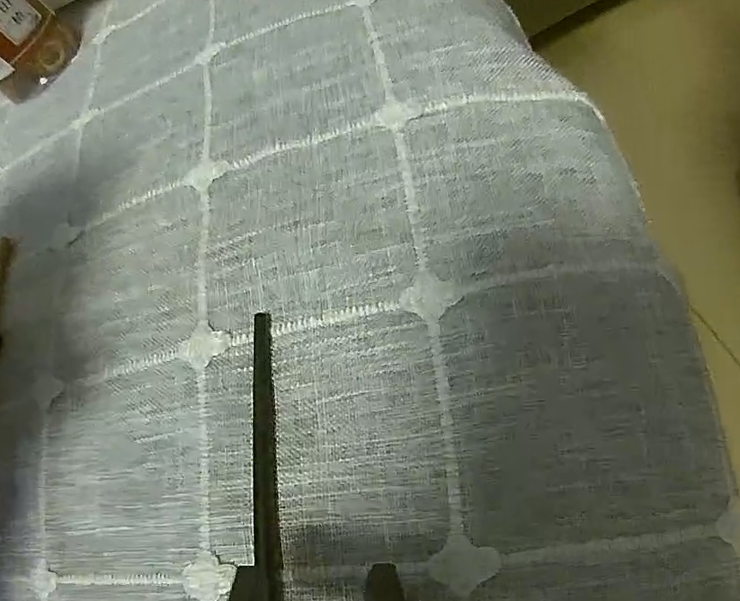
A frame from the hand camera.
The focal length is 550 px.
please estimate depth for the black chopstick at x=263, y=438
=> I'd say 14.7 centimetres.
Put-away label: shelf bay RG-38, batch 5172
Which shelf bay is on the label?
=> RG-38
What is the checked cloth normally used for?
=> Covering and protecting a table
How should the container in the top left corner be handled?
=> Gently, keeping it upright
Any idea how far the point at x=545, y=448 is from the black chopstick at x=263, y=438?
=> Around 7.5 centimetres, point to point.
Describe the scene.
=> A pale grey cloth with a white grid pattern covers most of the view, with a plain tan surface beyond its right edge. A clear container with amber contents and a white label is partly visible in the top left corner. A thin dark stick-like object and dark gripper tips reach in from the bottom.
